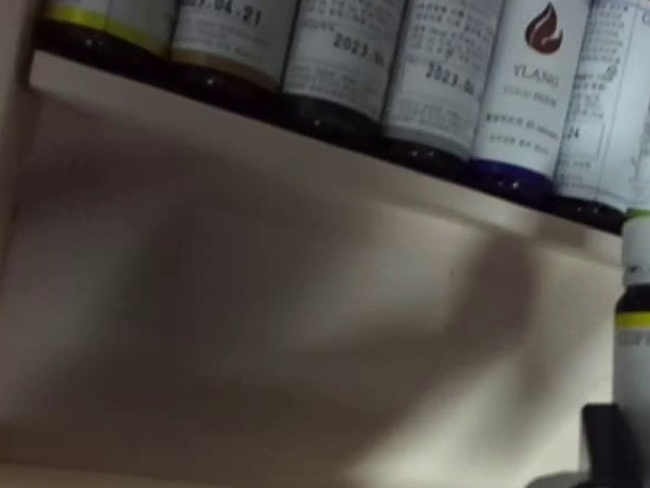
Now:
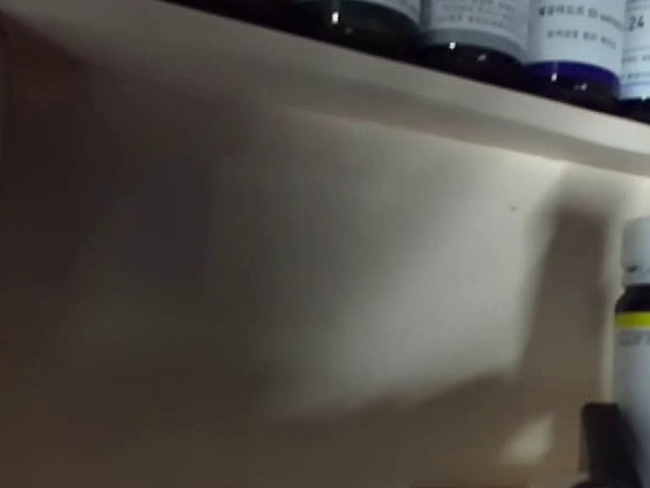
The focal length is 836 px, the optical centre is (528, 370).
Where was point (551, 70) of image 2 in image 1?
[490, 167]
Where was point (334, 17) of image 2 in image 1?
[304, 109]
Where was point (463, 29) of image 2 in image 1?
[414, 128]
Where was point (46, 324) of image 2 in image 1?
[39, 326]
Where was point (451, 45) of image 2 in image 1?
[402, 141]
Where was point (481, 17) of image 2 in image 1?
[430, 121]
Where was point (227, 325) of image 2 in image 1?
[188, 344]
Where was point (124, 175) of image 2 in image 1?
[120, 214]
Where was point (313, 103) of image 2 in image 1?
[284, 172]
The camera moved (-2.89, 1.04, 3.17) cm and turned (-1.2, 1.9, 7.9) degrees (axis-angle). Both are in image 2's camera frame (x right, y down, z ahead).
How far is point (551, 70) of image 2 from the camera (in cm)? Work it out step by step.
In image 1: (490, 167)
Lens distortion: small
Corrected for the turn = (490, 167) rotated by (1.2, -1.9, -7.9) degrees = (433, 157)
Parallax in x = 433 − 551 = -118 px
Pixels from centre = 433 − 528 = -95 px
Depth = (focal length × move right − pixels from centre × move ahead) ÷ parallax = (836 × (-2.89) − (-95) × 3.17) ÷ (-118) = (-2416.04 − (-301.15)) ÷ (-118) = -2114.89 ÷ (-118) = 17.9 cm
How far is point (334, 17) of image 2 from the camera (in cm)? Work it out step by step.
In image 1: (304, 109)
Lens distortion: small
Corrected for the turn = (304, 109) rotated by (1.2, -1.9, -7.9) degrees = (237, 123)
Parallax in y = 123 − 17 = 106 px
Pixels from centre = 123 − 370 = -247 px
Depth = (focal length × move down − pixels from centre × move ahead) ÷ parallax = (836 × 1.04 − (-247) × 3.17) ÷ 106 = (869.44 − (-782.99)) ÷ 106 = 1652.43 ÷ 106 = 15.6 cm
